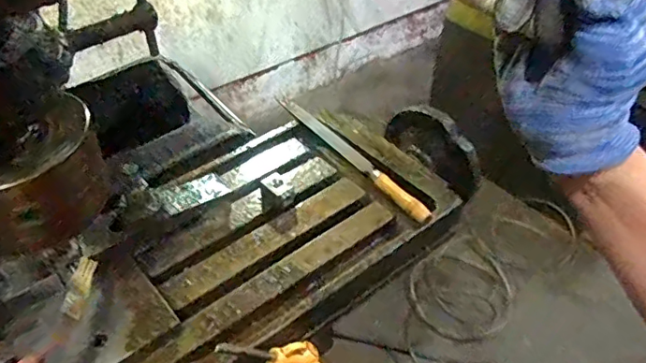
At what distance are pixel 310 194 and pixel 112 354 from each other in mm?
283

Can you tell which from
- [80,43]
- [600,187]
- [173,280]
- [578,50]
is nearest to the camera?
[578,50]

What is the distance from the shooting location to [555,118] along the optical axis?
300 millimetres

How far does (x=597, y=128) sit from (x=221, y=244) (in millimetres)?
382

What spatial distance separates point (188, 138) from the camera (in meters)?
0.66

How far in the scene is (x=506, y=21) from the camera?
0.936 feet

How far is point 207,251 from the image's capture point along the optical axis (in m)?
0.56

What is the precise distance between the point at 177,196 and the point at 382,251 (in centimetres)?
22.0

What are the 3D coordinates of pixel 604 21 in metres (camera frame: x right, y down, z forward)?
(0.125, -0.072, 0.254)

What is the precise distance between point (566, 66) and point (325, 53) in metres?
2.05

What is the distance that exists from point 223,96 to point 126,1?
53.8 centimetres

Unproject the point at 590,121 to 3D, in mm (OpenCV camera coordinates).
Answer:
(136, -31, 292)

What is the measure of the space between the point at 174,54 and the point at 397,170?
1.30 meters

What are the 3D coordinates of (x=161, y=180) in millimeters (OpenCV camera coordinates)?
(-194, -1, 631)

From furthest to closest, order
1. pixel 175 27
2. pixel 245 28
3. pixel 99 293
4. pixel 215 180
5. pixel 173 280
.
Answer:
pixel 245 28 > pixel 175 27 > pixel 215 180 > pixel 173 280 > pixel 99 293

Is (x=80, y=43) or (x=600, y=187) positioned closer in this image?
(x=600, y=187)

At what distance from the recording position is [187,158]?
65.5 centimetres

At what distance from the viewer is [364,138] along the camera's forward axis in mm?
699

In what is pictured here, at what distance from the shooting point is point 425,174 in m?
0.65

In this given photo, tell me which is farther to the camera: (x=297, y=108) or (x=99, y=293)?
(x=297, y=108)

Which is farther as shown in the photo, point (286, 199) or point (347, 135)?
point (347, 135)

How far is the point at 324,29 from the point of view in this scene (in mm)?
2149

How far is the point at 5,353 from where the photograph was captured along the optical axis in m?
0.46
